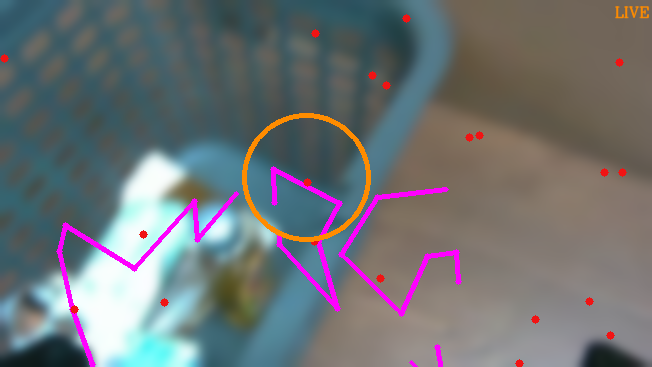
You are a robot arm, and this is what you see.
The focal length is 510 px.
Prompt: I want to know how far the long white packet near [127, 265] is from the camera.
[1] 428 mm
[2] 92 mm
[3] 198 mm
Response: [1] 428 mm

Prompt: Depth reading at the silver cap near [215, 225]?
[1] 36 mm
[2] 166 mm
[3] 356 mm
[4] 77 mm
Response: [3] 356 mm

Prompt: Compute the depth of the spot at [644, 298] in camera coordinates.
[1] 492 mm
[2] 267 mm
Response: [1] 492 mm

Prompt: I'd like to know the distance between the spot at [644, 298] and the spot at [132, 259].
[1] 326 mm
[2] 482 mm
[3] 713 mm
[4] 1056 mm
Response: [2] 482 mm

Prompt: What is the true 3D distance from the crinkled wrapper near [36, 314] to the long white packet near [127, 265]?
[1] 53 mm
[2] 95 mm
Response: [2] 95 mm

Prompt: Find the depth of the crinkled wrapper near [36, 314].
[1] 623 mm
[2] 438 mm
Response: [2] 438 mm

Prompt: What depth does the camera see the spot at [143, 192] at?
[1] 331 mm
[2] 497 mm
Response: [2] 497 mm

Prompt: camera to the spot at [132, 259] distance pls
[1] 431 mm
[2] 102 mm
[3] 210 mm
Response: [1] 431 mm

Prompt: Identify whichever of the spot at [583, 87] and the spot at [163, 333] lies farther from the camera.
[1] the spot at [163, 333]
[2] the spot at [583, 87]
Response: [2] the spot at [583, 87]

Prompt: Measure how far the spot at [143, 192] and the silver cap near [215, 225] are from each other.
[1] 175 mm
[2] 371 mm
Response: [1] 175 mm

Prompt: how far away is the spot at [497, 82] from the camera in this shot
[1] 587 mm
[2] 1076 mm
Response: [1] 587 mm

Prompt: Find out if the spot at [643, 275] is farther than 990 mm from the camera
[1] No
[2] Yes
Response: [1] No

